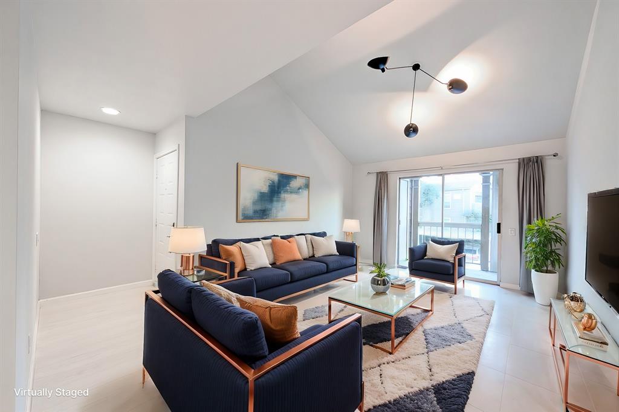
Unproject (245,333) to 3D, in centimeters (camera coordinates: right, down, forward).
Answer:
(-27, 54, 111)

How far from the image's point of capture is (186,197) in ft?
11.8

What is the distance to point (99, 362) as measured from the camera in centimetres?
221

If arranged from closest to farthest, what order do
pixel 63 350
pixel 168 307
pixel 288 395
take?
pixel 288 395 → pixel 168 307 → pixel 63 350

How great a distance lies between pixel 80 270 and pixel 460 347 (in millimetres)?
4774

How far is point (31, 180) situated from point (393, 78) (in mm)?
4261

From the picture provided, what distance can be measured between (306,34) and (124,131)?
11.5 ft

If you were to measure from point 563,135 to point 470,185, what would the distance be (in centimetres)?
149

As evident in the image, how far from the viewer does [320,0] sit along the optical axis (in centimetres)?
166

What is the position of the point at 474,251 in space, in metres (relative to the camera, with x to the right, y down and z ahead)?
(3.22, 0.89, 5.21)

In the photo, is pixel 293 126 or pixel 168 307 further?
pixel 293 126

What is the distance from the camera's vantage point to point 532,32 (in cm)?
293

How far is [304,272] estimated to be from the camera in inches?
144

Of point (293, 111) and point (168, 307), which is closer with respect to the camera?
point (168, 307)

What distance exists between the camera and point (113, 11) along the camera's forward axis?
5.77ft

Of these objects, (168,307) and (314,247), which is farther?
(314,247)

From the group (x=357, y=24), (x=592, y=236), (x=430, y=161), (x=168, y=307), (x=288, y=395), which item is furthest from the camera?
(x=430, y=161)

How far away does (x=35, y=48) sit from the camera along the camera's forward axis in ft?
6.90

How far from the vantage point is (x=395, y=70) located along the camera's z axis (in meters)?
3.82

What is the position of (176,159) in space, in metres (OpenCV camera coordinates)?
(-1.84, -0.65, 3.69)

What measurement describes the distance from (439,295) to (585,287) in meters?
1.62

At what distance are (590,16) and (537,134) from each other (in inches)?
76.7

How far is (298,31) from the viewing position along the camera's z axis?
1963 millimetres
